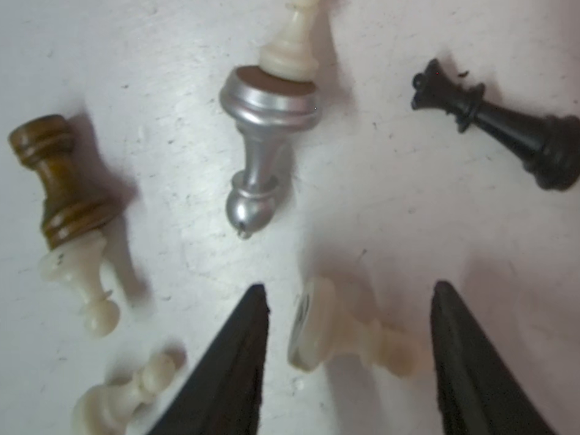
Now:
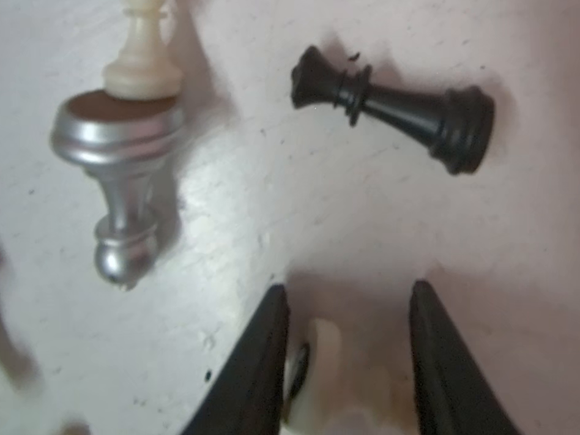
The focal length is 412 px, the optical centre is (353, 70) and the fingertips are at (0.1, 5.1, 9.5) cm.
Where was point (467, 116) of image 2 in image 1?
[569, 141]
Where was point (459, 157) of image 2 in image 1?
[556, 175]
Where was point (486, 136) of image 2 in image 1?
out of view
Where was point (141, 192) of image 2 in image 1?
[276, 156]
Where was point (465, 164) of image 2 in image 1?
[559, 182]
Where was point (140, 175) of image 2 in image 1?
[282, 142]
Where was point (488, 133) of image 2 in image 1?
out of view
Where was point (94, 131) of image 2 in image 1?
[257, 97]
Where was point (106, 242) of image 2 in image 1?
[240, 193]
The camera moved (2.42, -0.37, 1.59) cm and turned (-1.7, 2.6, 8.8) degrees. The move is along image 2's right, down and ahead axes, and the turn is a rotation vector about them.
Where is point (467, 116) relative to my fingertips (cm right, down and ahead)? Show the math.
Same point in image 1: (569, 141)
Lens distortion: small
Corrected for the turn = (569, 141) rotated by (1.7, -2.6, -8.8) degrees = (552, 96)
Shift in x = 552 - 467 = 85 px
Pixels from centre = 552 - 353 = 199 px
Depth = (focal length × move right - pixels from centre × move ahead) / shift = (412 × 2.42 - 199 × 1.59) / 85 = (997.04 - 316.41) / 85 = 680.63 / 85 = 8.0 cm
Right of the camera = (x - centre x) × depth / focal length = (467 - 353) × 8.0 / 412 = 2.2 cm
Down from the camera = (y - centre y) × depth / focal length = (116 - 70) × 8.0 / 412 = 0.9 cm
From the fingertips = (right, down, depth) - fingertips = (2.2, 0.9, 8.0) - (0.1, 5.1, 9.5) = (2.1, -4.2, -1.5) cm
Between the fingers? no
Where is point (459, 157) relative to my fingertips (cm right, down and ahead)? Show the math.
Same point in image 1: (556, 175)
Lens distortion: small
Corrected for the turn = (556, 175) rotated by (1.7, -2.6, -8.8) degrees = (544, 130)
Shift in x = 544 - 459 = 85 px
Pixels from centre = 544 - 353 = 191 px
Depth = (focal length × move right - pixels from centre × move ahead) / shift = (412 × 2.42 - 191 × 1.59) / 85 = (997.04 - 303.69) / 85 = 693.35 / 85 = 8.2 cm
Right of the camera = (x - centre x) × depth / focal length = (459 - 353) × 8.2 / 412 = 2.1 cm
Down from the camera = (y - centre y) × depth / focal length = (157 - 70) × 8.2 / 412 = 1.7 cm
From the fingertips = (right, down, depth) - fingertips = (2.1, 1.7, 8.2) - (0.1, 5.1, 9.5) = (2.0, -3.4, -1.3) cm
Between the fingers? no
